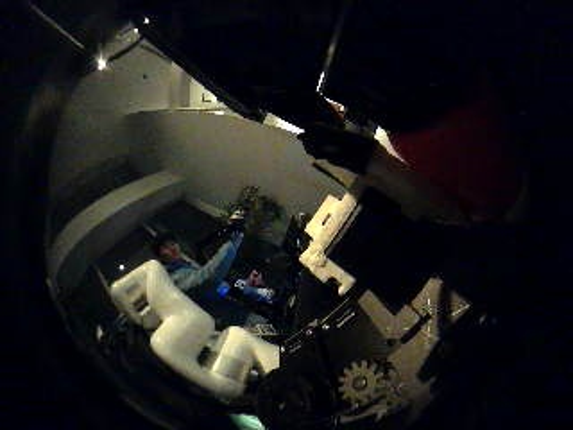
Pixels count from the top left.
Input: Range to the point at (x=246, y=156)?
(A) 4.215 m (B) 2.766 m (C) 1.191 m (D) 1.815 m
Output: D
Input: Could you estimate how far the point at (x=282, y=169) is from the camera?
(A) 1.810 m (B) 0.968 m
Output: A
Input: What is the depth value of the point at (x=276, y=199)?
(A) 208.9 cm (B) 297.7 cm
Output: A
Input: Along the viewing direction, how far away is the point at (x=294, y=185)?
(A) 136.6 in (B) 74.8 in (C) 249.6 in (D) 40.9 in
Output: B
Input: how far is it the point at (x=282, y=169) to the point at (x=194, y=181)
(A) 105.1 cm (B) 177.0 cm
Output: B
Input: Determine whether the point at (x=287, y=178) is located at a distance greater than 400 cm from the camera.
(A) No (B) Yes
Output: A
